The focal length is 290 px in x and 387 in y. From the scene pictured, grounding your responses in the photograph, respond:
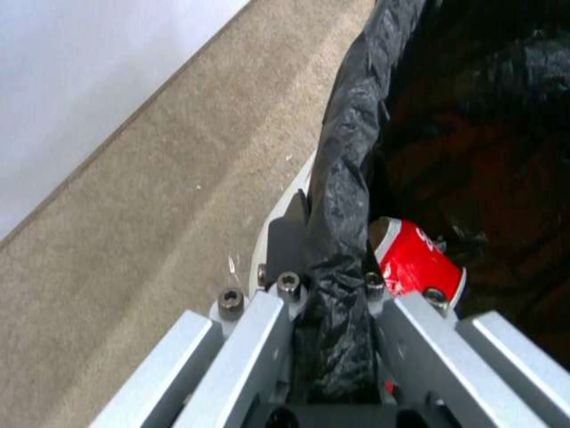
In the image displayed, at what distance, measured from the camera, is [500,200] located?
204 mm

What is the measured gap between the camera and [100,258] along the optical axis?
35.2 cm

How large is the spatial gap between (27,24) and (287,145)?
0.32 metres

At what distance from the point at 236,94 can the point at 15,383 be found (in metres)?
0.38

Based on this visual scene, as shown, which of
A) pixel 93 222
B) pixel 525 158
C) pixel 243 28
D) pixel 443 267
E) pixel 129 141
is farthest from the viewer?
pixel 243 28

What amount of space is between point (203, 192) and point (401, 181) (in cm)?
27.6

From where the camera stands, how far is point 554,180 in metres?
0.19

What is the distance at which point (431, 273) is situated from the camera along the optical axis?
22.6 centimetres

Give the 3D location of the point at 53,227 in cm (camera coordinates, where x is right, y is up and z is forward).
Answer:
(-28.1, -1.4, 35.0)

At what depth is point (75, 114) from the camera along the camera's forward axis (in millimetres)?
333

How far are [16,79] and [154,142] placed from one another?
16.5 centimetres

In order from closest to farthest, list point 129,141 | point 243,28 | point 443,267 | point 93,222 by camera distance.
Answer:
point 443,267
point 93,222
point 129,141
point 243,28

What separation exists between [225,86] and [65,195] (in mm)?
254

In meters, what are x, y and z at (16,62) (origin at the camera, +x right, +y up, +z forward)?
(-0.235, 0.099, 0.253)

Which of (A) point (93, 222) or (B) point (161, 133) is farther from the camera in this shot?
(B) point (161, 133)

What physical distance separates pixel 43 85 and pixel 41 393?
0.24 meters

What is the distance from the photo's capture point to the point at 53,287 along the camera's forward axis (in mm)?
331

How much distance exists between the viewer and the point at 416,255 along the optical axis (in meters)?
0.23

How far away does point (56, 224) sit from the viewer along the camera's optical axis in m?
0.35

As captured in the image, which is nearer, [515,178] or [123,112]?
[515,178]

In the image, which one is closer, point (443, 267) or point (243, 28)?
point (443, 267)

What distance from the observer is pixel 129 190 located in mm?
386

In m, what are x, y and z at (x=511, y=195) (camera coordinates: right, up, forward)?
(0.156, 0.009, 0.200)
